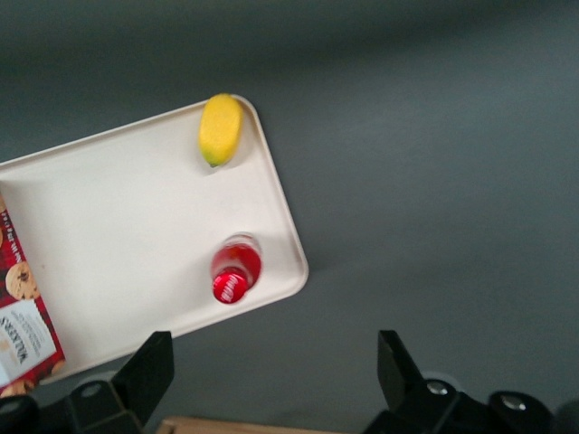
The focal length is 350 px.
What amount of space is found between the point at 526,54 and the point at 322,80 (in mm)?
286

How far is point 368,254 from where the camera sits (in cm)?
46.1

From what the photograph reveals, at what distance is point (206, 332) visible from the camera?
44.4 centimetres

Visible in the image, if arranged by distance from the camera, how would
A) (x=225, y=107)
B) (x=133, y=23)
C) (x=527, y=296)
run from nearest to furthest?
(x=225, y=107) < (x=133, y=23) < (x=527, y=296)

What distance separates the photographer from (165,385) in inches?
5.22

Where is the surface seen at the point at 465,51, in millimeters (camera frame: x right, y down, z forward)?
(230, -223, 462)

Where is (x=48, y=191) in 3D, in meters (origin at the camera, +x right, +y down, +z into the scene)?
(-0.293, -0.032, 0.413)

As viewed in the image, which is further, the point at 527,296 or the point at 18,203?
the point at 527,296

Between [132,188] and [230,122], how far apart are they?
0.491ft

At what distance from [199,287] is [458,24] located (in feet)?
1.587

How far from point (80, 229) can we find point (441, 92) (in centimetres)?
49.1

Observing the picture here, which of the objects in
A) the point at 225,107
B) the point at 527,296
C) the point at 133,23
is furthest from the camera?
the point at 527,296

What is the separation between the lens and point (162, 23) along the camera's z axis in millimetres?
419

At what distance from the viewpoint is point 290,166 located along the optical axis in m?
0.443

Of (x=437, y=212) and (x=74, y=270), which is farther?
(x=437, y=212)

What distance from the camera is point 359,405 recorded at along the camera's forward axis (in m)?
0.473

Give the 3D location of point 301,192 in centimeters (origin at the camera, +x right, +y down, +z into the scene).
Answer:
(1.0, -3.2, 44.7)

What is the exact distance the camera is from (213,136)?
0.383m

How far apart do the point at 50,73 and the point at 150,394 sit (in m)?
0.441

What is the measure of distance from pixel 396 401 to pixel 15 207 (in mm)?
475

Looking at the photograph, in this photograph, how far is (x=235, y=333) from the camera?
1.472ft

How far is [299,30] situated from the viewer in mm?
437

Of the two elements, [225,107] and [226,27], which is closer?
[225,107]
